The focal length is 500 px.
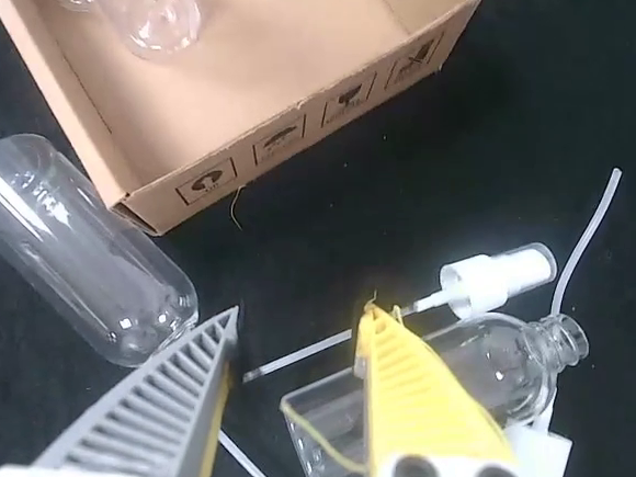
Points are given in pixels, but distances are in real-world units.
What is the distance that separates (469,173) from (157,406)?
0.593 feet

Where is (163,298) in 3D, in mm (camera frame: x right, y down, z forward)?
(-59, 23, 188)

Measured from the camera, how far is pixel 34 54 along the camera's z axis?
0.173 metres

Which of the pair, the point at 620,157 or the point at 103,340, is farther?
the point at 620,157

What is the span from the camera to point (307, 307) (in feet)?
0.700

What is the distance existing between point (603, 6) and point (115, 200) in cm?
24.9

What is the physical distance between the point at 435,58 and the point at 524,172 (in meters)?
0.065

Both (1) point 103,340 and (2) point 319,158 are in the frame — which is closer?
(1) point 103,340

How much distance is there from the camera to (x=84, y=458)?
0.250 ft

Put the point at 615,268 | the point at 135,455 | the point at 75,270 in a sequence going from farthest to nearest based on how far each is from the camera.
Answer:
the point at 615,268 > the point at 75,270 > the point at 135,455

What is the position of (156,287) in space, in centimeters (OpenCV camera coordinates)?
(-6.2, 1.9, 18.8)

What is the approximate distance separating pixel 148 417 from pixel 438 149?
0.599 ft

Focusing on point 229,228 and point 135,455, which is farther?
point 229,228

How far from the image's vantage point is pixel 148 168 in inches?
8.68

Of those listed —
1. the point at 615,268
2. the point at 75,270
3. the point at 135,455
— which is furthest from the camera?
the point at 615,268

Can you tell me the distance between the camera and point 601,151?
0.771 feet

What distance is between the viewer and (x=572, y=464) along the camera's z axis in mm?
205

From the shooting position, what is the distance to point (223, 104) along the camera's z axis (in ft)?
0.753

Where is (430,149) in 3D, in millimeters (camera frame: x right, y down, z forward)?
(52, -41, 232)

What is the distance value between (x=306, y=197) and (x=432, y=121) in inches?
2.74

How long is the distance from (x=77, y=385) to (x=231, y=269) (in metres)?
0.079

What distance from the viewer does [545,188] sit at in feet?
0.754

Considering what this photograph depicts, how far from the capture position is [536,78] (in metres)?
0.242
